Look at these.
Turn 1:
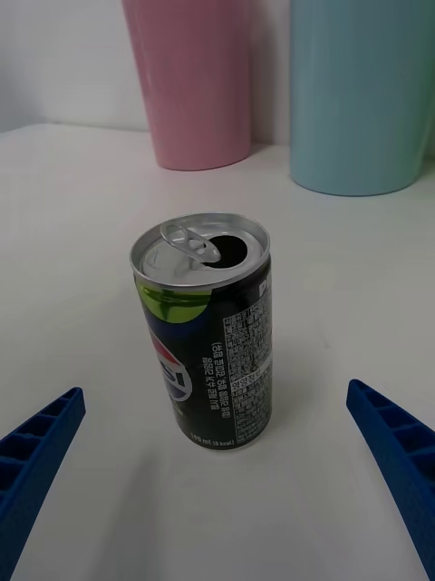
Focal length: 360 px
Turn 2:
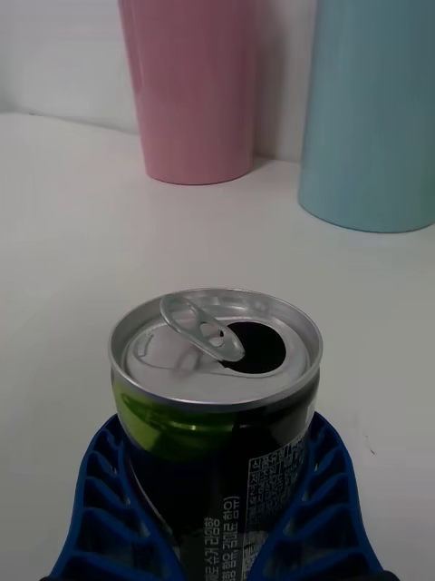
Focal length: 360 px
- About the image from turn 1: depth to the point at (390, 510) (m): 0.148
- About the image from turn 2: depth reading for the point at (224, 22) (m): 0.348
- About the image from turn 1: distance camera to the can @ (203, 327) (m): 0.124
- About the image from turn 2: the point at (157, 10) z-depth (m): 0.337
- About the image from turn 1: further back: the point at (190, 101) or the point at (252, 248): point at (190, 101)
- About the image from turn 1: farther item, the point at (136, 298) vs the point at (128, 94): point at (128, 94)
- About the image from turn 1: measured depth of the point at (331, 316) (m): 0.244
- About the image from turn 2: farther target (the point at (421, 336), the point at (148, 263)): point at (148, 263)
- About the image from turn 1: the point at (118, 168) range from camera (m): 0.551
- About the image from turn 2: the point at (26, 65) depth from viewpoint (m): 0.706
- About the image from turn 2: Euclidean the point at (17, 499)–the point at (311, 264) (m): 0.252
